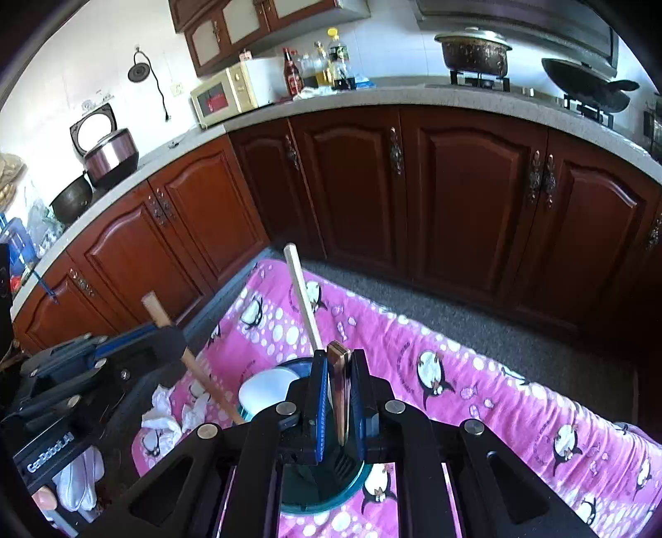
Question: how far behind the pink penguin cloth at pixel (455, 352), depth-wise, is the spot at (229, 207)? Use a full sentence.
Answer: Behind the pink penguin cloth at pixel (455, 352), at a greater camera distance, sits the spot at (229, 207), by 834 millimeters.

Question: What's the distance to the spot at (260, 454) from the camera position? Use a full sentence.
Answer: From where the picture was taken, the spot at (260, 454) is about 59 millimeters away.

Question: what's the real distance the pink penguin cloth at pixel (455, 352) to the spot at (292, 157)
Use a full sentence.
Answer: The distance separating the pink penguin cloth at pixel (455, 352) and the spot at (292, 157) is roughly 884 millimeters.

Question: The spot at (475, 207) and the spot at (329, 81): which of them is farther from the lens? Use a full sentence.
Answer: Given the spot at (475, 207) and the spot at (329, 81), the farther one from the lens is the spot at (329, 81).

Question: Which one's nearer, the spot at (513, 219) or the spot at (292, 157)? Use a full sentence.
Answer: Comparing how far the spot at (513, 219) and the spot at (292, 157) are from the camera, the nearer is the spot at (513, 219).

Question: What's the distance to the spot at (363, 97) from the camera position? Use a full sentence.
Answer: Along the camera's viewing axis, the spot at (363, 97) is 543 millimeters out.

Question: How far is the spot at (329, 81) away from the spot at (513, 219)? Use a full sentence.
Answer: The distance separating the spot at (329, 81) and the spot at (513, 219) is roughly 837 millimeters.

